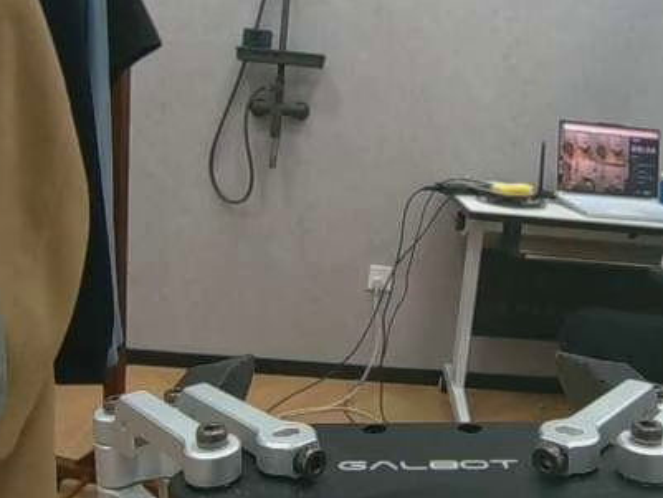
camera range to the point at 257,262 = 7.3 feet
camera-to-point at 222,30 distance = 6.7 feet
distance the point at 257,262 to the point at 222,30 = 2.5 feet
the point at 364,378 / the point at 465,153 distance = 2.8 feet
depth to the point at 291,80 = 6.8 feet
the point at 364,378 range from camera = 7.5 feet
